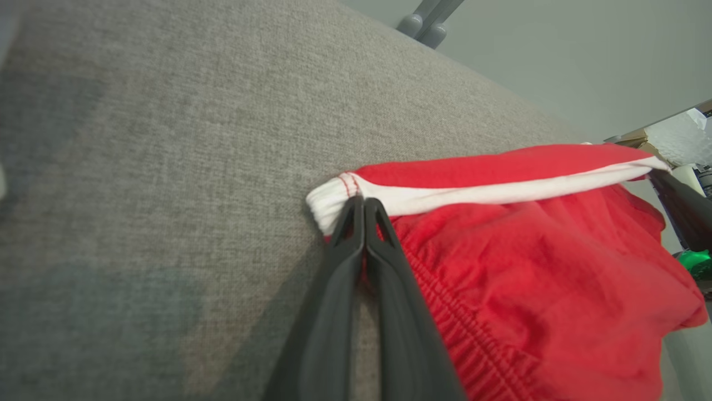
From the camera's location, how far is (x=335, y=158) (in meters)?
0.10

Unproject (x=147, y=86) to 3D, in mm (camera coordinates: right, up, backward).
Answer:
(-63, 31, -79)

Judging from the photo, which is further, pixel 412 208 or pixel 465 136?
pixel 465 136

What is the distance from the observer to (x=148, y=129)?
75 millimetres

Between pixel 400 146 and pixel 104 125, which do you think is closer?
pixel 104 125

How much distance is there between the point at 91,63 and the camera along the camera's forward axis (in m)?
0.07

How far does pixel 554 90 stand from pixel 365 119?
0.68 metres

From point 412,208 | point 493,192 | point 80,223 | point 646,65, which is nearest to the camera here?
point 80,223

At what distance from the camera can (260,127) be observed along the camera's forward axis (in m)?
0.09

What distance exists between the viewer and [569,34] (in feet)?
1.49

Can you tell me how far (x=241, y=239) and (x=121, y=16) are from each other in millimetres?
82

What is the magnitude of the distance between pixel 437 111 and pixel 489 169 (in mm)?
43

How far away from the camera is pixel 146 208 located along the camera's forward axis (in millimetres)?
69

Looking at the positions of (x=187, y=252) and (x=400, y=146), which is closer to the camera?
(x=187, y=252)

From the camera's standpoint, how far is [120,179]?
68 mm

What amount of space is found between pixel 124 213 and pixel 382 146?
9.1 cm

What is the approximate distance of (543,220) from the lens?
0.454 feet

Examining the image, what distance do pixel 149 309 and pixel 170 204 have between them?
0.087ft

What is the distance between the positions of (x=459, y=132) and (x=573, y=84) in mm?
629

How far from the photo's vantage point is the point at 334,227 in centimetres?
9.0

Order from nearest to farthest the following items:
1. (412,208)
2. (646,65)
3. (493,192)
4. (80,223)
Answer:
(80,223) < (412,208) < (493,192) < (646,65)

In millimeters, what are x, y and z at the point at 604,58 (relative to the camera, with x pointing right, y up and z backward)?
(488, 260, -509)

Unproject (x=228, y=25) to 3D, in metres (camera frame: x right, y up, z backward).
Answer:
(-0.049, 0.063, -0.102)
